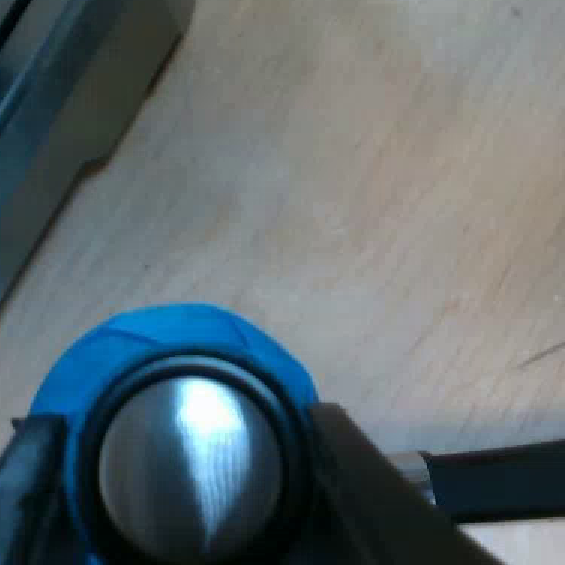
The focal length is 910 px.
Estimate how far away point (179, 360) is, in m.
0.09
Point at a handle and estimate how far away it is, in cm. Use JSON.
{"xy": [520, 475], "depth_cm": 26.7}
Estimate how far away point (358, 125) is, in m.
0.34
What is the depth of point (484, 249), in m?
0.32
